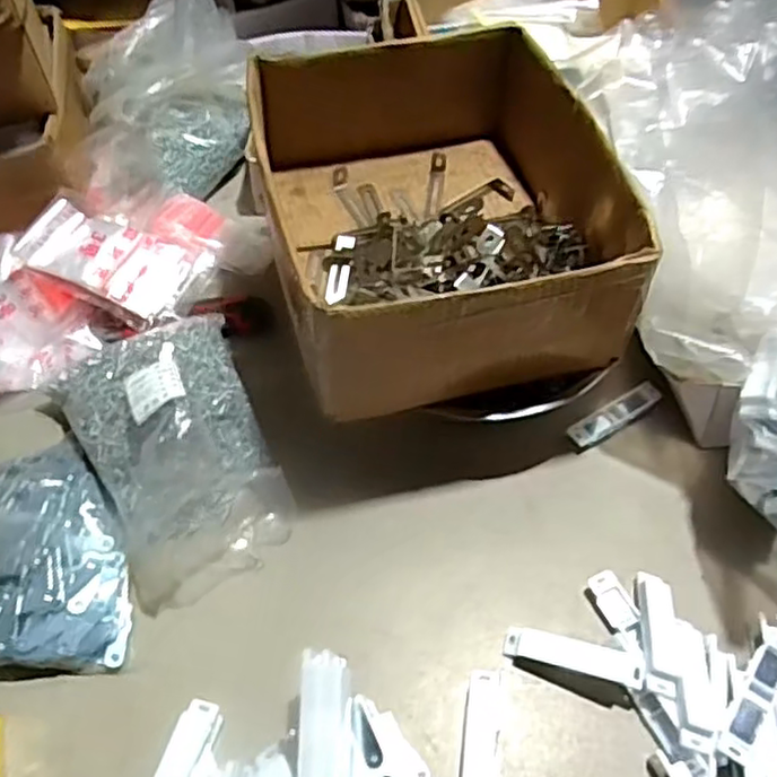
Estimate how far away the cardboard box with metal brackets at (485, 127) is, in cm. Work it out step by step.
Edge pixels: (276, 267), (639, 190)
True size ≈ 30.2 cm
Apparent size = √((639 − 276)² + (267 − 190)²) = 371 px
Focal length ≈ 770 px
Depth = focal length × true size ÷ apparent size = 770 × 30.2 ÷ 371 = 62.7 cm
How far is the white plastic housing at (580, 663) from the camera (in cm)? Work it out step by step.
Edge pixels: (505, 638), (642, 674)
True size ≈ 9.9 cm
Apparent size = √((642 − 505)² + (674 − 638)²) = 142 px
Depth = focal length × true size ÷ apparent size = 770 × 9.9 ÷ 142 = 53.7 cm
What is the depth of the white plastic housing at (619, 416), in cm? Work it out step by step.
Edge pixels: (572, 442), (658, 390)
True size ≈ 8.8 cm
Apparent size = √((658 − 572)² + (442 − 390)²) = 100 px
Depth = focal length × true size ÷ apparent size = 770 × 8.8 ÷ 100 = 67.8 cm
